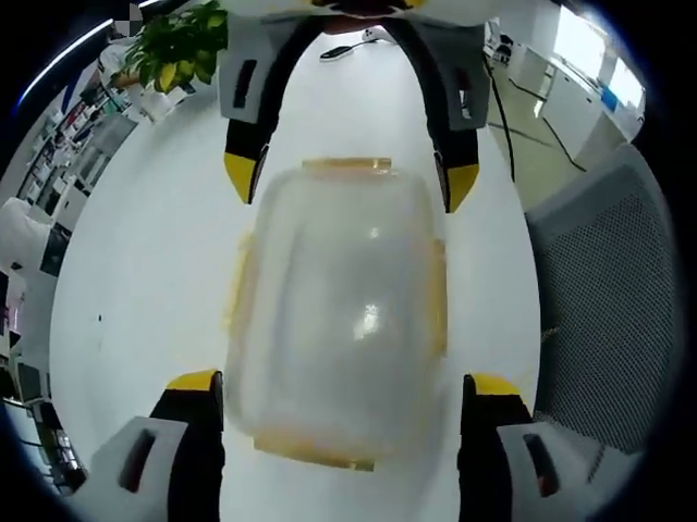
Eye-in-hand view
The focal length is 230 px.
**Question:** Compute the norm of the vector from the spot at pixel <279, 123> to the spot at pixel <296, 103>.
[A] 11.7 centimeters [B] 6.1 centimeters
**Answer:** B

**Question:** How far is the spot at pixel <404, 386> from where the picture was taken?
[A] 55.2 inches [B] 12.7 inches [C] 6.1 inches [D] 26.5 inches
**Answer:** C

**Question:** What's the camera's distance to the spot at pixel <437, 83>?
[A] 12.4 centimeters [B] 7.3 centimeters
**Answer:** B

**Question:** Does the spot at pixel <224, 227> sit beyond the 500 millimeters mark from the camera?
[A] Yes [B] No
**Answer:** B

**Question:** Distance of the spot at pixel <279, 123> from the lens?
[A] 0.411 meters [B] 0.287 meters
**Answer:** B

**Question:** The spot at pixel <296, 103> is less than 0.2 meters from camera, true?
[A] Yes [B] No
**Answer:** B

